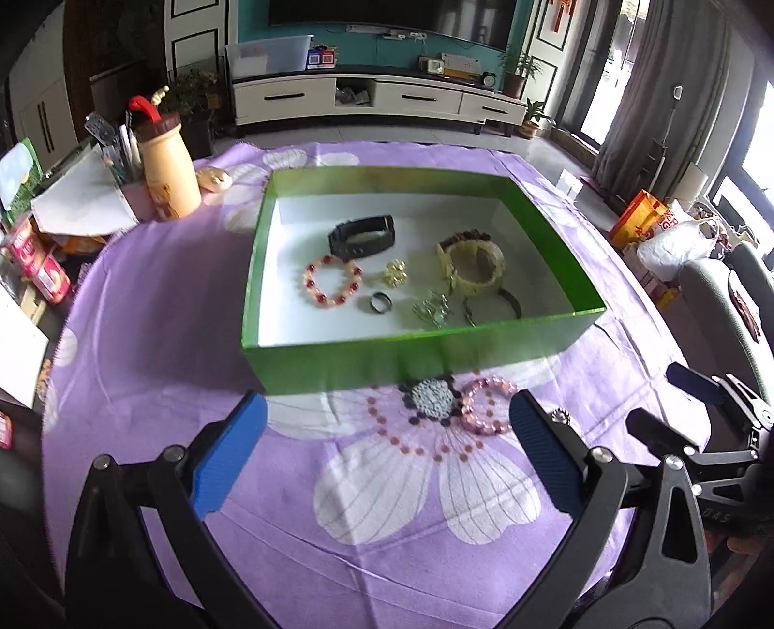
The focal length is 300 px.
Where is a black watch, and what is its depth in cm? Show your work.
Position in the image: (345, 249)
Opposite edges: (329, 245), (394, 232)
Apparent span = sqrt((394 - 329)^2 + (245 - 232)^2) = 66 px
Physical span: about 6.5 cm
Depth = focal length * physical span / apparent span = 300 * 6.5 / 66 = 29.5 cm
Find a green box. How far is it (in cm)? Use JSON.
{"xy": [305, 366], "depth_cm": 17.4}
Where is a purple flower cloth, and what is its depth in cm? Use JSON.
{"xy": [366, 512], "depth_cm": 16.7}
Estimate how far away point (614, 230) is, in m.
1.22
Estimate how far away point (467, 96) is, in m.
1.62
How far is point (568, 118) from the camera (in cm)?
211.0
